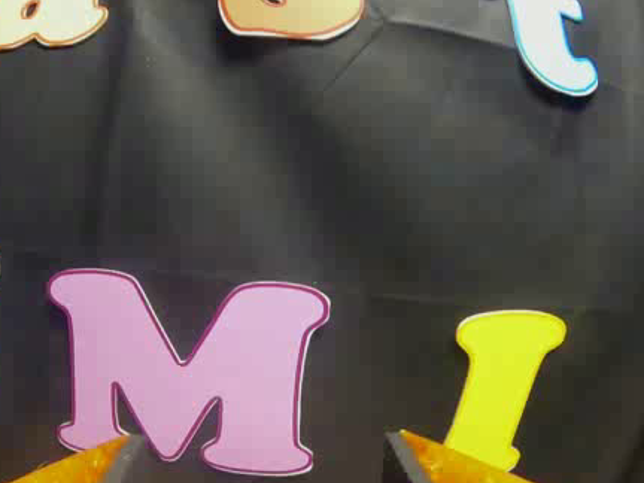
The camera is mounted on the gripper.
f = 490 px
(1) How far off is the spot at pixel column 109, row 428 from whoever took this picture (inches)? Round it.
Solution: 21 in
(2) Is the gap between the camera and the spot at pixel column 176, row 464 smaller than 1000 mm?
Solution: Yep
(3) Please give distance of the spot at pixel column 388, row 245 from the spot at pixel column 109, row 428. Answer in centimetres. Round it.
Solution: 45 cm
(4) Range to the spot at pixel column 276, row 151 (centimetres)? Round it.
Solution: 56 cm
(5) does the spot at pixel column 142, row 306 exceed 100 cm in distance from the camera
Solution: Nope
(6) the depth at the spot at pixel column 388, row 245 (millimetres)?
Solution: 564 mm
